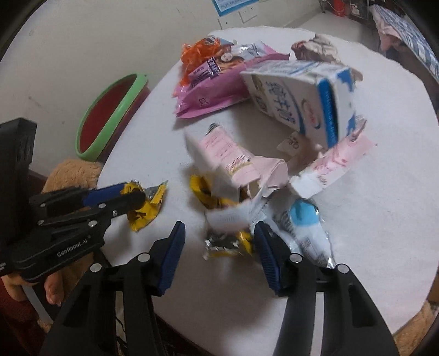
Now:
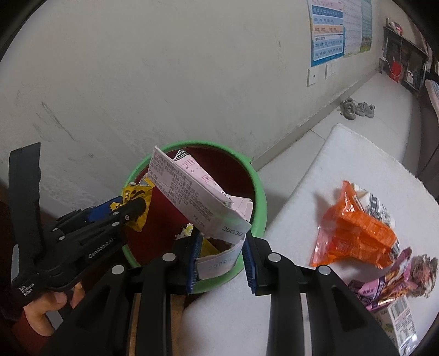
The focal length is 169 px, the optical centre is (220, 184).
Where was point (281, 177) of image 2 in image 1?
hidden
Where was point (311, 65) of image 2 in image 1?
[220, 15]
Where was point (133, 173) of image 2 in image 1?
[85, 113]
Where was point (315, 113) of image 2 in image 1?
hidden
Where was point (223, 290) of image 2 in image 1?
[122, 138]
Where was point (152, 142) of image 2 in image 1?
hidden
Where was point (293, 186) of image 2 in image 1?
hidden
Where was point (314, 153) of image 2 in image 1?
hidden
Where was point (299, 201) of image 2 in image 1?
[169, 74]
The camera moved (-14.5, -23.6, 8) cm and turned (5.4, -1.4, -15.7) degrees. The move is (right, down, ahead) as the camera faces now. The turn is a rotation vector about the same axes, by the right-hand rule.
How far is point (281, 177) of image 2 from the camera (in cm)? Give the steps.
Match in image 1: hidden, so can't triangulate
Depth ≈ 72.4 cm
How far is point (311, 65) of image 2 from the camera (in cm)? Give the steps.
Match in image 1: (220, 15)
Lens distortion: too large to triangulate
Depth ≈ 47.6 cm
